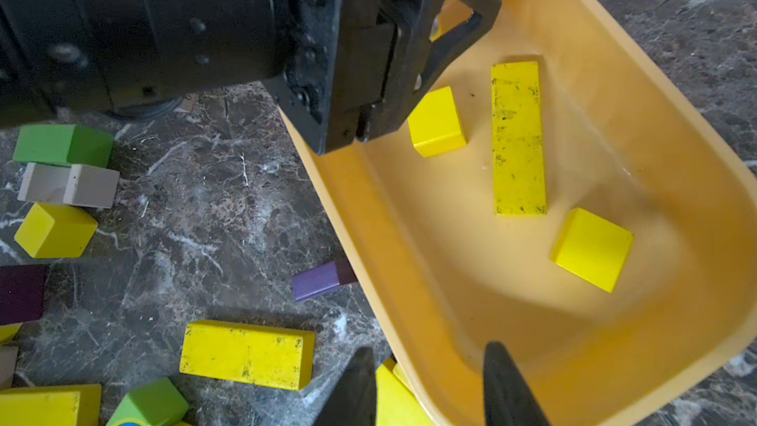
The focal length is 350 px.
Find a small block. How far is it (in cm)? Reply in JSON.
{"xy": [437, 121], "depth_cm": 21.0}
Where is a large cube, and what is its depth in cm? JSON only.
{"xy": [593, 250], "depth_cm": 17.8}
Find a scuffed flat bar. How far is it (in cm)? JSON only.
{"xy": [519, 138], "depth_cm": 21.2}
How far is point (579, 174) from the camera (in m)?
0.215
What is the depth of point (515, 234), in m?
0.216
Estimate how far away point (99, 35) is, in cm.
7.6
